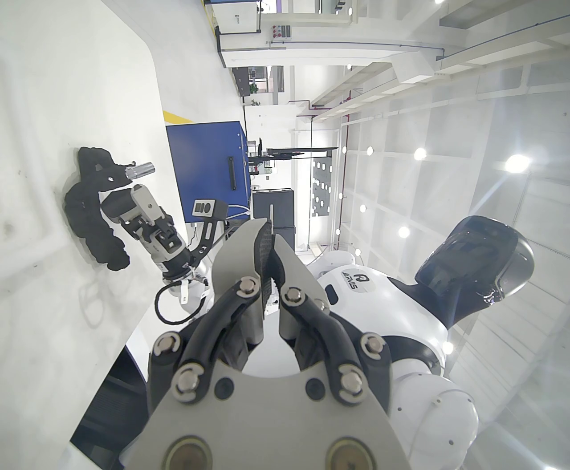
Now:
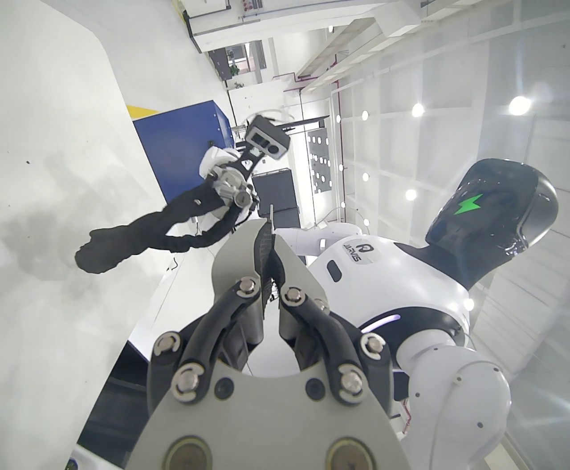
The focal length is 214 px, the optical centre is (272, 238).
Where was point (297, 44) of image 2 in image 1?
[316, 75]
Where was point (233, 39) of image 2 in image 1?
[257, 61]
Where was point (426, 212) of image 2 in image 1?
[416, 250]
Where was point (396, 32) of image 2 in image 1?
[410, 79]
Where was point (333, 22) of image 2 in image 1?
[352, 62]
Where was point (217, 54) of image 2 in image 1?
[239, 71]
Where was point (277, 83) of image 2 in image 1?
[291, 107]
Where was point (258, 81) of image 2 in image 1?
[274, 103]
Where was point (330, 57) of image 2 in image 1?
[345, 92]
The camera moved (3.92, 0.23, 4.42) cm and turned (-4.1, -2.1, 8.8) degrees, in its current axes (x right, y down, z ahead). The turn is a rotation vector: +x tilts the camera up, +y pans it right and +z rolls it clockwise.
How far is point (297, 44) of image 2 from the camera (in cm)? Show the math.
In image 1: (316, 75)
Lens distortion: too large to triangulate
Depth: about 564.2 cm
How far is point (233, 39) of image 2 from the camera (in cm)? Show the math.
In image 1: (257, 61)
Lens distortion: too large to triangulate
Depth: about 404.4 cm
